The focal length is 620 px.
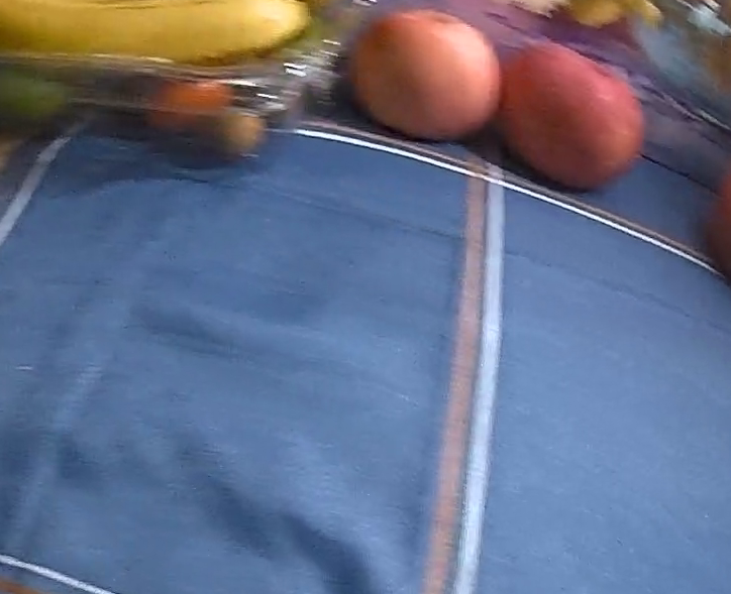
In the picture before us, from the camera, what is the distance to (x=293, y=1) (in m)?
0.25

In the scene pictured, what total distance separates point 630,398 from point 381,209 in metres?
0.13

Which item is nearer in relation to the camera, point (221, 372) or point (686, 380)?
point (221, 372)

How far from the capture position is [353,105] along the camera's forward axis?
307 mm

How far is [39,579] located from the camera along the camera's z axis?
0.472 ft

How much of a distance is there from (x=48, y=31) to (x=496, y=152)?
0.22m

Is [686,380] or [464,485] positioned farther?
[686,380]

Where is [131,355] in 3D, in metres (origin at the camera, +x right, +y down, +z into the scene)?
(-0.077, 0.018, 0.196)

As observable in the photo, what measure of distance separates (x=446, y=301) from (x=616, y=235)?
11.5 cm

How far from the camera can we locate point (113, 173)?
0.815ft

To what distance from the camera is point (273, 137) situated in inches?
11.00

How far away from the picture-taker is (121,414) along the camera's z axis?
18.2cm

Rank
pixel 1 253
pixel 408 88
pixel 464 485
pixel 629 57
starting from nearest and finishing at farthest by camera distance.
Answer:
pixel 464 485 < pixel 1 253 < pixel 408 88 < pixel 629 57

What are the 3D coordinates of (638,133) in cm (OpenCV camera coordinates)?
(13.9, -9.0, 29.0)

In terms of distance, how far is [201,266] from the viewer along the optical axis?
225mm

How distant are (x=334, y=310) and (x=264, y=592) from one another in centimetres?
10.3

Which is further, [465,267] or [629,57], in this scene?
[629,57]

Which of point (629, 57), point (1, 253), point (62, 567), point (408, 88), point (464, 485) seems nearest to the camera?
point (62, 567)

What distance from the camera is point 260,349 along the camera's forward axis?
20.7 cm

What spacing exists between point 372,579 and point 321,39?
20.6 centimetres

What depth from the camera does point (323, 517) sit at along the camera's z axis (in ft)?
0.57

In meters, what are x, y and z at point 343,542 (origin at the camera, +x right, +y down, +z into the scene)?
(-0.006, 0.072, 0.172)

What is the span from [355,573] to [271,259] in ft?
0.39
